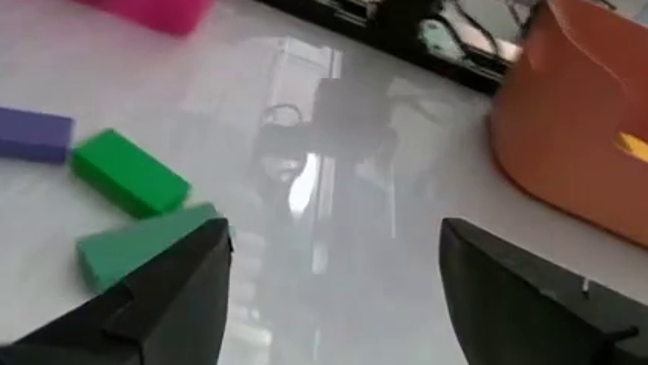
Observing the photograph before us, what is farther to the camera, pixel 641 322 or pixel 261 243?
pixel 261 243

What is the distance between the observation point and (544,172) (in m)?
0.408

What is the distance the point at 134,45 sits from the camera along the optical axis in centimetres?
37.3

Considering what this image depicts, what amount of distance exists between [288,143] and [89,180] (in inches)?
5.62

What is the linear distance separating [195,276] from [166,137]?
0.257 metres

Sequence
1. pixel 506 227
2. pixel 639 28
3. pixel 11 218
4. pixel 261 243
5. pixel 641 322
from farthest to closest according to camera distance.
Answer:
pixel 639 28, pixel 506 227, pixel 261 243, pixel 11 218, pixel 641 322

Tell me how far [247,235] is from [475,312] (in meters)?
0.204

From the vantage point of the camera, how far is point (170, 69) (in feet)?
1.211

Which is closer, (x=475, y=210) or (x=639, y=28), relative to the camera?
(x=475, y=210)

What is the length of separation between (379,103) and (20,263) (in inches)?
12.41

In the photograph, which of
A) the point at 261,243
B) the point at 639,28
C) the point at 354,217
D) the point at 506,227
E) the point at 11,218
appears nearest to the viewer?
the point at 11,218

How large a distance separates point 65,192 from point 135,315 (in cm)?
22.4

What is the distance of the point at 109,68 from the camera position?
343mm

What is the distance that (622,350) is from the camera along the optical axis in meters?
0.060

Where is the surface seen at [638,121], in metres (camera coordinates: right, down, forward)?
(0.321, -0.063, 0.540)

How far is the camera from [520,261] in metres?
0.085

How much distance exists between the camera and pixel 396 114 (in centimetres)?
44.6

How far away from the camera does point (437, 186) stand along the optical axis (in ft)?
1.277

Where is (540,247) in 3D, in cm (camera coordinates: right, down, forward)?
(15.7, 4.7, 38.5)

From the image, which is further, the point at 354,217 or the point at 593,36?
the point at 593,36

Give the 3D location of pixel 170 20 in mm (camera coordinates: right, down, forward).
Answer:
(-126, -133, 396)

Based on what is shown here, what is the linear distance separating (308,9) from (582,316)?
490 mm

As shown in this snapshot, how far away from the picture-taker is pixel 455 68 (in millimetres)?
529
